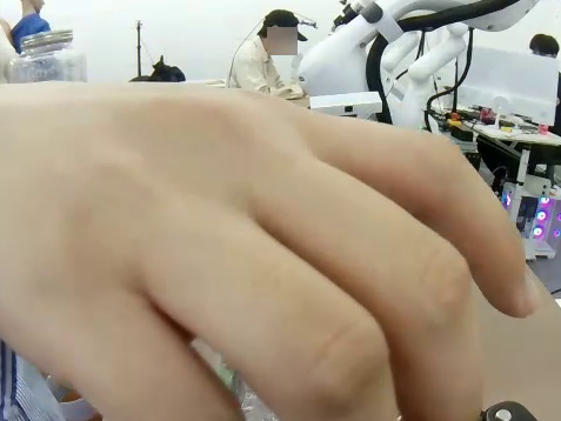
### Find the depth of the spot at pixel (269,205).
8.0 cm

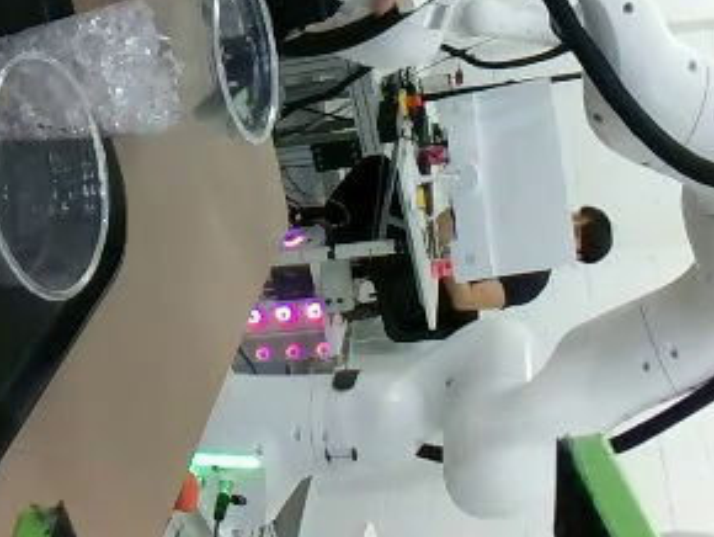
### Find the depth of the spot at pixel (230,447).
94.3 cm

